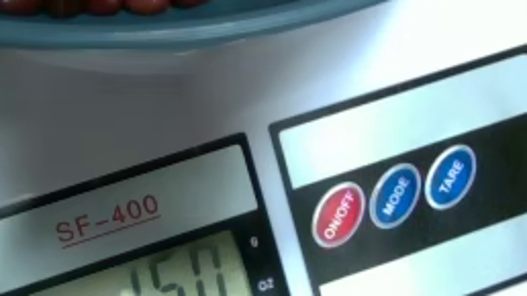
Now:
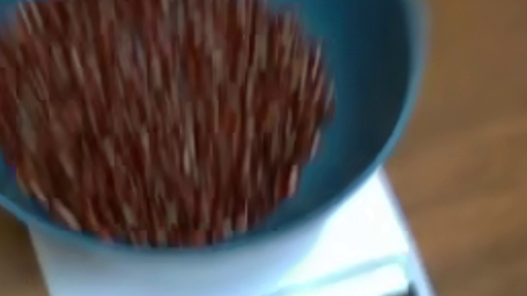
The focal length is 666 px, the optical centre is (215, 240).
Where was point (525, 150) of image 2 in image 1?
out of view
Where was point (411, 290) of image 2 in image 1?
out of view
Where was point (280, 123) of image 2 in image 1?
out of view
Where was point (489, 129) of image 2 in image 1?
out of view
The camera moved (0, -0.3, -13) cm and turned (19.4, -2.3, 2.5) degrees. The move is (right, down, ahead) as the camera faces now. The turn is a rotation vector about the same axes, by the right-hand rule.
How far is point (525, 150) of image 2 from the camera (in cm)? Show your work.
In image 1: out of view, so can't triangulate
Estimated depth ≈ 33.4 cm
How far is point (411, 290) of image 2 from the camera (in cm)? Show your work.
In image 1: out of view, so can't triangulate
Estimated depth ≈ 28.6 cm
